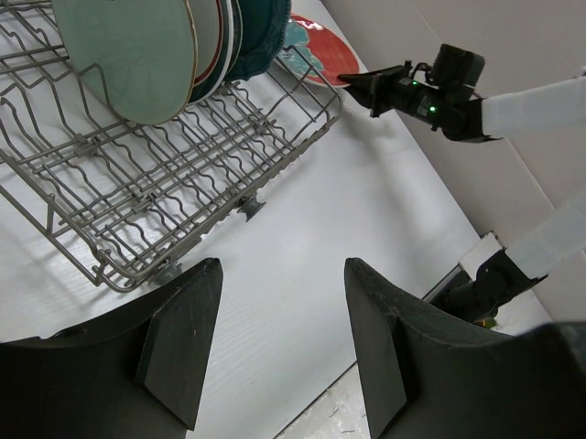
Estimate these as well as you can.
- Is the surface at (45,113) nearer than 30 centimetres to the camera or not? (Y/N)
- N
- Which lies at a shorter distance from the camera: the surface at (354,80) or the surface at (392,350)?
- The surface at (392,350) is closer.
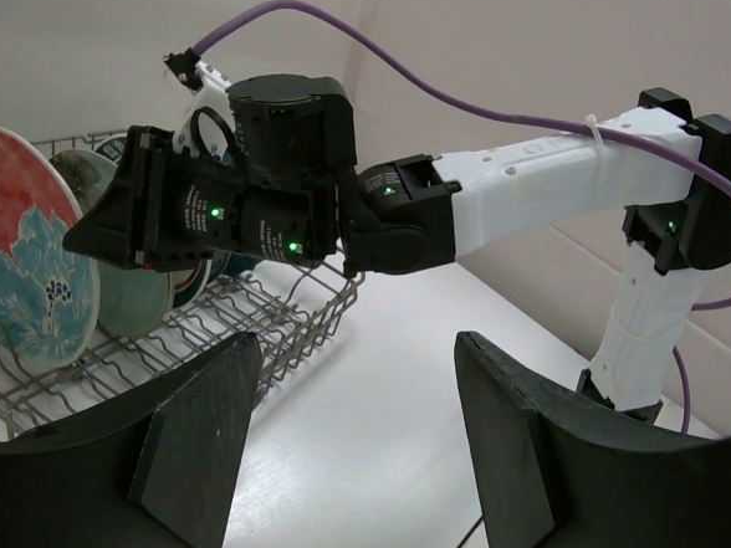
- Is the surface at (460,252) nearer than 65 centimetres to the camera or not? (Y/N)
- Y
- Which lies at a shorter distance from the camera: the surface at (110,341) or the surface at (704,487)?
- The surface at (704,487) is closer.
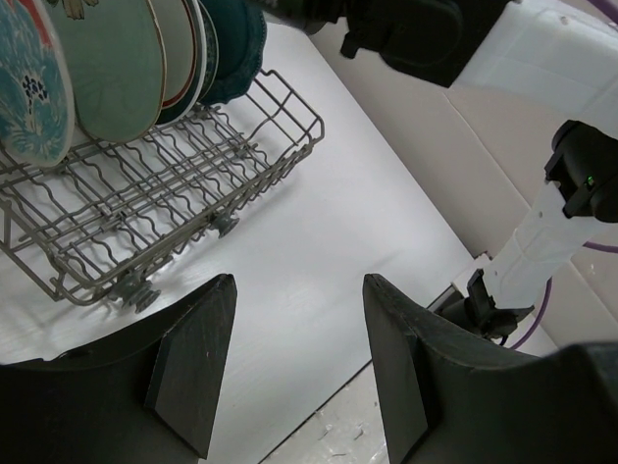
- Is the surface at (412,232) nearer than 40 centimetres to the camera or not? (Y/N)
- N
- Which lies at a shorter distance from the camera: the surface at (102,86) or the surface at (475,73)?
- The surface at (475,73) is closer.
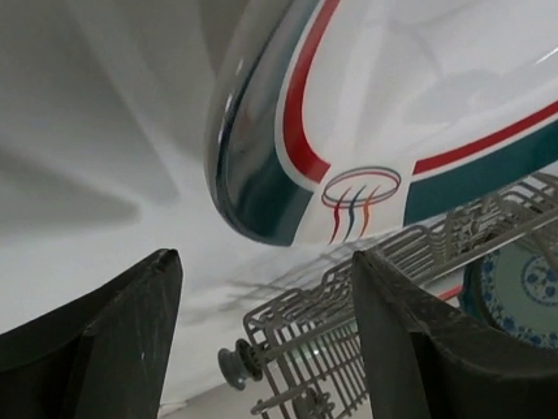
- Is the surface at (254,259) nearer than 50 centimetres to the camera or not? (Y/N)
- Y
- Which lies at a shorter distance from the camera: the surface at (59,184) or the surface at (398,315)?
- The surface at (398,315) is closer.
